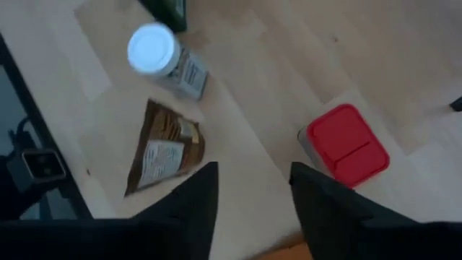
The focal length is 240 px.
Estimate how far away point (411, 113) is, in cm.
27.0
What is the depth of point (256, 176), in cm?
29.1
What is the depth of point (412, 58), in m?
0.28
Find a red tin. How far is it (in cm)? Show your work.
Pixel: (347, 144)
Opposite edges: (323, 114), (367, 178)
Size in pixels = sqrt((367 - 323)^2 + (178 - 114)^2) = 78 px
Real size ≈ 6.6 cm
Depth = focal length * real size / size in pixels = 240 * 6.6 / 78 = 20.3 cm
